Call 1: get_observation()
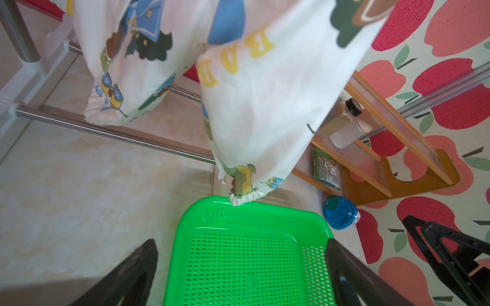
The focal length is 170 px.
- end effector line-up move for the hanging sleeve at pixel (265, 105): Right by 0.01 meters; up by 0.07 meters.
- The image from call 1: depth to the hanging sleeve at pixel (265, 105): 0.10 meters.
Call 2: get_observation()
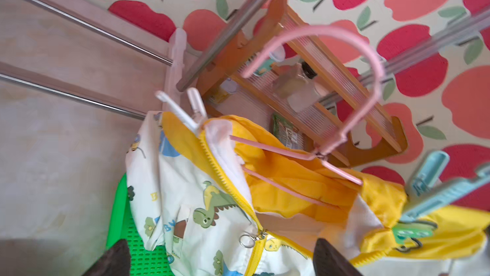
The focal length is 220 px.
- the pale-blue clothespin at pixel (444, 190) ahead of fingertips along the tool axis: 0.05 meters.
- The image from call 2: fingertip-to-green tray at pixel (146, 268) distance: 0.36 meters.
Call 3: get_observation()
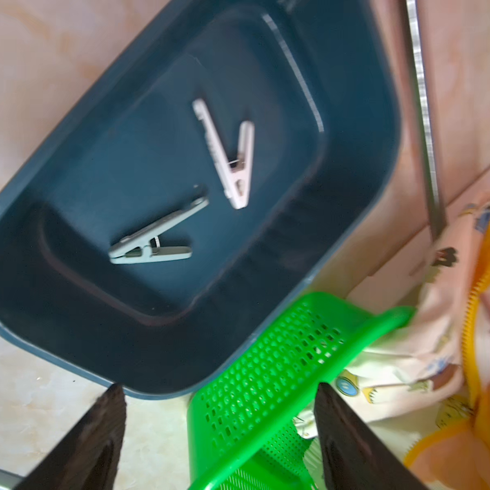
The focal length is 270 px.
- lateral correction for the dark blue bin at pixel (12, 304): Left by 0.11 meters.
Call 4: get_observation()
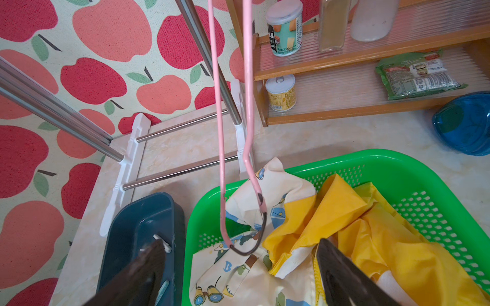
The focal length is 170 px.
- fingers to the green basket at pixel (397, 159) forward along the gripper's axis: 0.16 meters.
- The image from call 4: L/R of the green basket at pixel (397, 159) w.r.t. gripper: Right.
